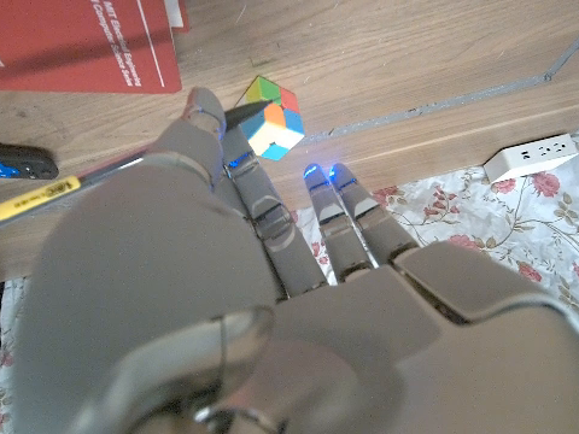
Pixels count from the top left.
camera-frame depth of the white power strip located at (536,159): 50.1 cm
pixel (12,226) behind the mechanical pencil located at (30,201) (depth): 32.8 cm
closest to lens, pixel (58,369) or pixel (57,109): Pixel (58,369)
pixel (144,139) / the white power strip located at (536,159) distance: 67.3 cm
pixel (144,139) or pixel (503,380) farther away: Pixel (144,139)
